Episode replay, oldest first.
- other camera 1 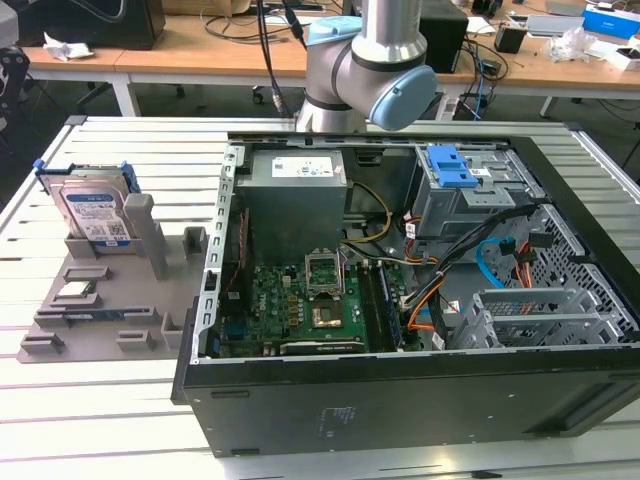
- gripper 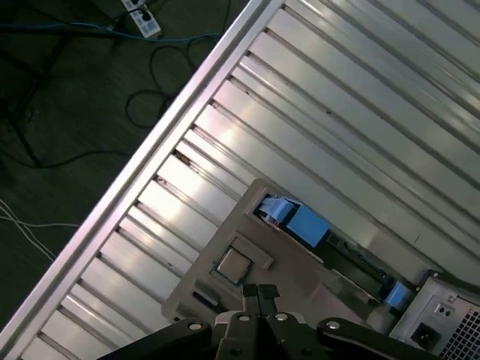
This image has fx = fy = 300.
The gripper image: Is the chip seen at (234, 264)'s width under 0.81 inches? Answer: no
